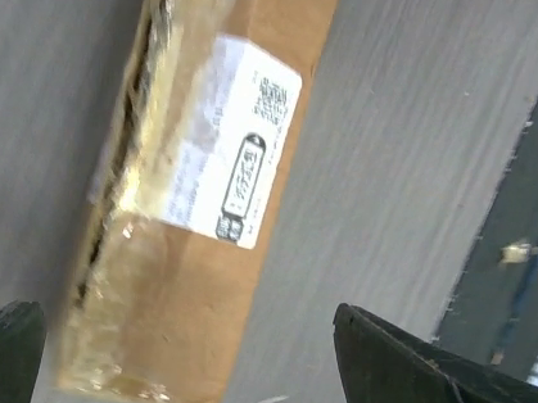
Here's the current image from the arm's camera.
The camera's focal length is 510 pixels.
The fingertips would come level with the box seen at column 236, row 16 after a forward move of 4.4 inches.
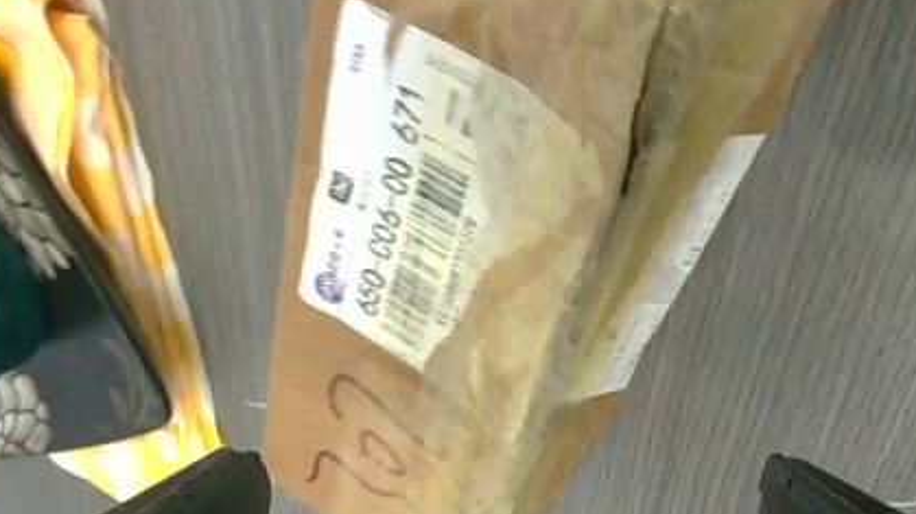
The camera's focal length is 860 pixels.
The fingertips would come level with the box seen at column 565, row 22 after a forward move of 1.8 inches.
